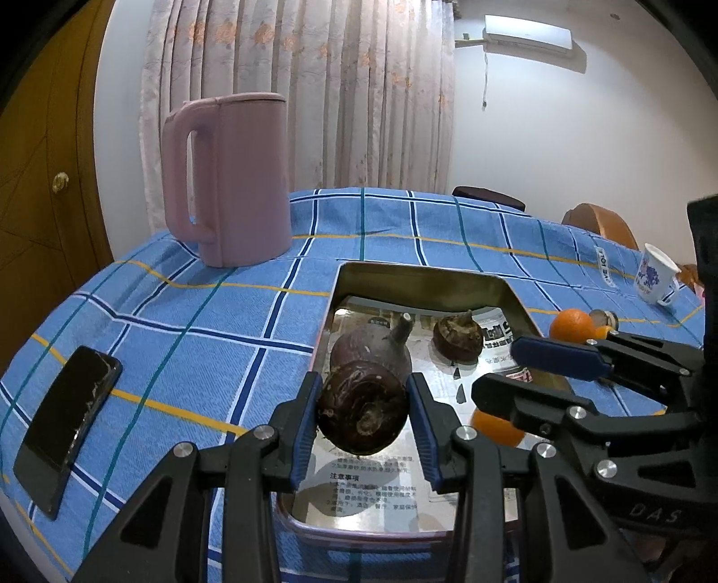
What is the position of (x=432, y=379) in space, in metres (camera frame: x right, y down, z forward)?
(0.051, 0.050, 0.187)

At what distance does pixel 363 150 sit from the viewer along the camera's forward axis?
1.27 metres

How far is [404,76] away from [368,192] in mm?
1610

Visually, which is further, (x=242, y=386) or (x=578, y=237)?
(x=578, y=237)

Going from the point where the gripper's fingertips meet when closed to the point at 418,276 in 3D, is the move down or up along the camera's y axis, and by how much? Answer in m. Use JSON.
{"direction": "up", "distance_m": 0.063}

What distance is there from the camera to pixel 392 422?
101 millimetres

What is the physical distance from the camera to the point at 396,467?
0.430 feet

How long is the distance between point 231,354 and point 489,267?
326 millimetres

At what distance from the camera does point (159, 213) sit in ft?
2.09

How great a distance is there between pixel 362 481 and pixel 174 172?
0.985ft

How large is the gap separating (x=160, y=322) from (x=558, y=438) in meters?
0.30

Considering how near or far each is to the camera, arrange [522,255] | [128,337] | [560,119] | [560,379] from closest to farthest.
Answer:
1. [560,379]
2. [128,337]
3. [522,255]
4. [560,119]

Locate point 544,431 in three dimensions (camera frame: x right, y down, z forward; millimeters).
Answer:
(68, 45, 78)

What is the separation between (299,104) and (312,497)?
1.31 m

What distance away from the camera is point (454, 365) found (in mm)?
197

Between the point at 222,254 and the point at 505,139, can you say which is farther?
the point at 505,139

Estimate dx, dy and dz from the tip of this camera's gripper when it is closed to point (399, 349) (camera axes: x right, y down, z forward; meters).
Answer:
(0.021, -0.013, 0.017)

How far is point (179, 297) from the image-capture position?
0.25 m

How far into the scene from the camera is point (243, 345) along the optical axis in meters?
0.20

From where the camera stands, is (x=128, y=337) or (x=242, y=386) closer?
(x=242, y=386)

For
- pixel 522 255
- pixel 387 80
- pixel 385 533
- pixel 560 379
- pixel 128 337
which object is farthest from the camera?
pixel 387 80

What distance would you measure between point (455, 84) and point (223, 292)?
9.239ft

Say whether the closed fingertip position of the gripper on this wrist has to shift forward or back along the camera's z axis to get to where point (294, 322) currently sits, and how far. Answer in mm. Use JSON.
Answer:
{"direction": "forward", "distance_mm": 98}

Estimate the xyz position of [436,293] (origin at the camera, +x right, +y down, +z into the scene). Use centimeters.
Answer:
(6.8, -1.4, 24.2)

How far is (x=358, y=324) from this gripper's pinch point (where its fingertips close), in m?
0.10

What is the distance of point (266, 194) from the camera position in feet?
0.98

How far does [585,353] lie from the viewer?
0.348ft
